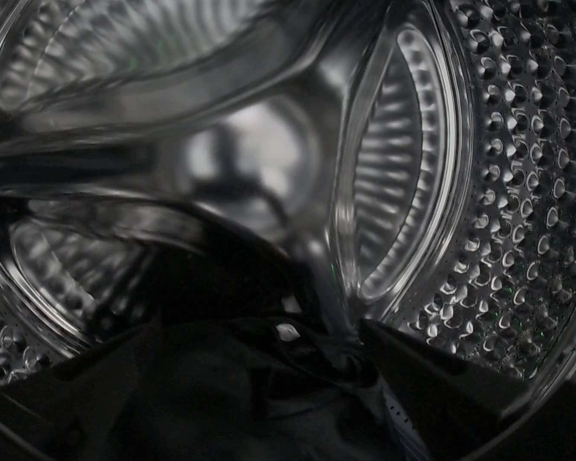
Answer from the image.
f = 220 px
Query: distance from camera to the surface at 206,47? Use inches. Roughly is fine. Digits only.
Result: 4
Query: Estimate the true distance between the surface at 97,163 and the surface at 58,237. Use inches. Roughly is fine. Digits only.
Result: 3
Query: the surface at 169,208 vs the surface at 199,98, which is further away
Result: surface at 169,208
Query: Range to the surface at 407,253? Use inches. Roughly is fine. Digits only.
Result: 10
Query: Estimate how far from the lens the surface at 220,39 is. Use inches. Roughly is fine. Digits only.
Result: 4
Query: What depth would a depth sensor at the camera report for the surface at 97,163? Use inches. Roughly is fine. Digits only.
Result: 4
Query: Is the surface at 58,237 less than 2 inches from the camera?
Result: No.
